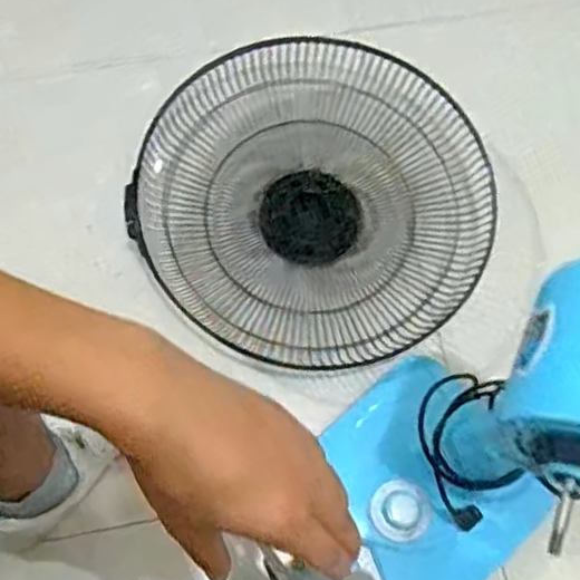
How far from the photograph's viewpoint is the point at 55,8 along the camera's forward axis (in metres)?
1.12

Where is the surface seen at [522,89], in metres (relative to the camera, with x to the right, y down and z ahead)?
(0.354, -0.303, 1.205)

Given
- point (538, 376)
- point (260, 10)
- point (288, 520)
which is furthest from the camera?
point (260, 10)

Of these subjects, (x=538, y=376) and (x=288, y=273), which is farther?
(x=288, y=273)

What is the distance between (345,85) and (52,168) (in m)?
0.41

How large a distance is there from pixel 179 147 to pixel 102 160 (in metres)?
0.14

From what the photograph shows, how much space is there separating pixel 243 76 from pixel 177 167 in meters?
0.15

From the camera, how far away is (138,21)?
1.19 meters

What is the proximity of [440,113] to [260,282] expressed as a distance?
33.1cm

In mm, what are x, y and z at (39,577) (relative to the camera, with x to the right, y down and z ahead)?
(-276, 315, 760)

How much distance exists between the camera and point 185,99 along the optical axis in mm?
965

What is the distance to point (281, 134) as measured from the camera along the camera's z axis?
97.0cm

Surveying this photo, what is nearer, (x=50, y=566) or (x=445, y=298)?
(x=50, y=566)

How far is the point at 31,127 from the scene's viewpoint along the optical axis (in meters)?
1.00

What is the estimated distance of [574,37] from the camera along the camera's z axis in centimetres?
117.1

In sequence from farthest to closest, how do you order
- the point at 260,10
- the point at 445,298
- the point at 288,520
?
the point at 260,10
the point at 445,298
the point at 288,520

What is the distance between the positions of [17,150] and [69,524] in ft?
1.72

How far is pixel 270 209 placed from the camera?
947 mm

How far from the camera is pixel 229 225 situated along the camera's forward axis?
3.084 feet

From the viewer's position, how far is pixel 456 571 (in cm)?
76.1

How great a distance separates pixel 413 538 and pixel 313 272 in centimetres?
34.8

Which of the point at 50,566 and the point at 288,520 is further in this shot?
the point at 50,566

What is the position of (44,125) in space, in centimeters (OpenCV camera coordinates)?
(-33.5, -22.0, 99.9)
